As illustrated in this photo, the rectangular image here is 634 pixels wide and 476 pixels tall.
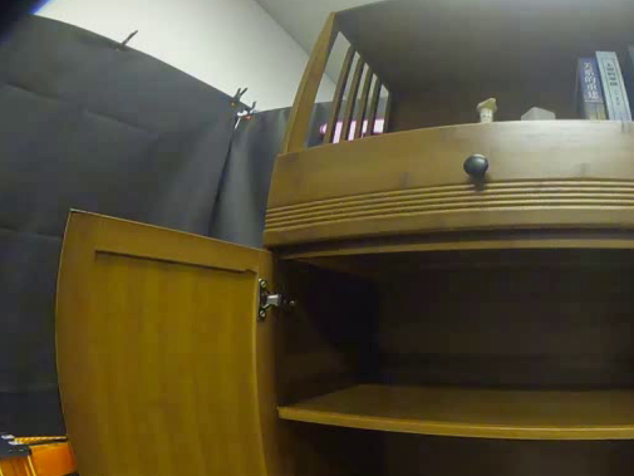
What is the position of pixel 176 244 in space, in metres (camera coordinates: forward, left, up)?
(0.421, 0.154, 0.001)

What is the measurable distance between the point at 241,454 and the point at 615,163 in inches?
22.43

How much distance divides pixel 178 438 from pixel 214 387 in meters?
0.08

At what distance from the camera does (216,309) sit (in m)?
0.46

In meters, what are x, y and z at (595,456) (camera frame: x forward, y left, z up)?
(0.518, -0.505, -0.467)

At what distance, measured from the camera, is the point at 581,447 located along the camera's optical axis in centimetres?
54.0

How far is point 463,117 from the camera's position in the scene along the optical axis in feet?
2.78

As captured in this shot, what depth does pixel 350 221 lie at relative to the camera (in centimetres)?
46.6

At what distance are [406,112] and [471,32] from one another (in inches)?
11.51

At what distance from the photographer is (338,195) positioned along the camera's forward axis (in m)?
0.49

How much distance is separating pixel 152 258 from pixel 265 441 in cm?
28.7

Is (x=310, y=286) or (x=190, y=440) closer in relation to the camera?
(x=190, y=440)

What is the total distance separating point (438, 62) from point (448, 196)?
1.885 feet

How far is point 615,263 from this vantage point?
0.40m

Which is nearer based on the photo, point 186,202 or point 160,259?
point 160,259

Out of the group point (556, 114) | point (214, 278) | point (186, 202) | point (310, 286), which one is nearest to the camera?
point (214, 278)

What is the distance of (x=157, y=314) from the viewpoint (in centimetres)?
39.2

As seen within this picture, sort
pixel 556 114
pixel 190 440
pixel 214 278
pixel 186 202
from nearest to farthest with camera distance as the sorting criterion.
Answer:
pixel 190 440 < pixel 214 278 < pixel 556 114 < pixel 186 202

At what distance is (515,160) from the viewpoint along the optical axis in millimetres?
391

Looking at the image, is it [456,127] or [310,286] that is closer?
[456,127]

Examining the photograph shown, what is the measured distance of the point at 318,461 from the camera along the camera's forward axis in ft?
1.76

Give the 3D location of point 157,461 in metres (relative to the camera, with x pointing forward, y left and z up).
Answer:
(0.340, 0.191, -0.230)

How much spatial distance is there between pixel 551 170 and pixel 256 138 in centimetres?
116.5
